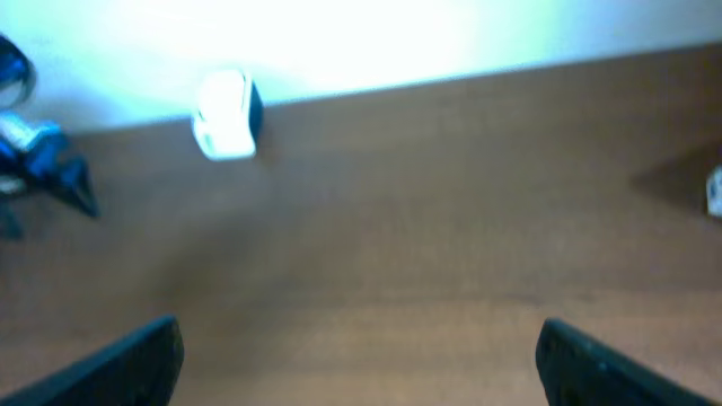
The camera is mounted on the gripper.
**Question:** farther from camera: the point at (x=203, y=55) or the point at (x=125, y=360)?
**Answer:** Between the point at (x=125, y=360) and the point at (x=203, y=55), the one that lies farther from the camera is the point at (x=203, y=55).

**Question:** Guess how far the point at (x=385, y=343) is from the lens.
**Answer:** The distance between the lens and the point at (x=385, y=343) is 381 mm.

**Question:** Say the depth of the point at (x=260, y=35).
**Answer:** The depth of the point at (x=260, y=35) is 597 mm.

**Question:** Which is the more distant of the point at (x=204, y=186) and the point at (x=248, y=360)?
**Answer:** Of the two, the point at (x=204, y=186) and the point at (x=248, y=360), the farther is the point at (x=204, y=186).

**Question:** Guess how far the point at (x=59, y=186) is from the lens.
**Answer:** The point at (x=59, y=186) sits 411 mm from the camera.

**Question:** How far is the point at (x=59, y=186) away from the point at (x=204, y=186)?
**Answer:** Measured point to point, the point at (x=59, y=186) and the point at (x=204, y=186) are 186 mm apart.

